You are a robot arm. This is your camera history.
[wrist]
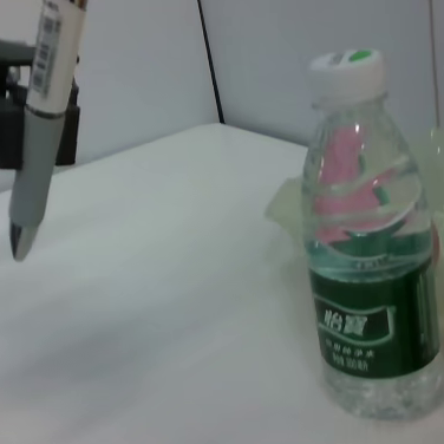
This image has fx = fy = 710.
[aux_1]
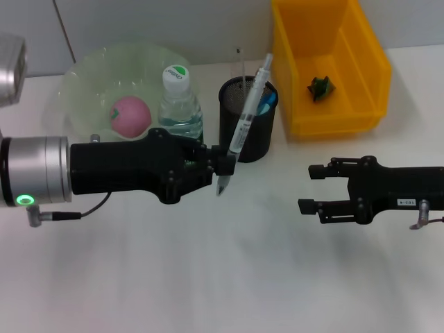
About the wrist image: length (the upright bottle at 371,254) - 7.1 inches.
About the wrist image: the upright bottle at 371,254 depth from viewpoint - 12.7 inches.
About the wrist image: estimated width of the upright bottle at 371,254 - 2.4 inches.
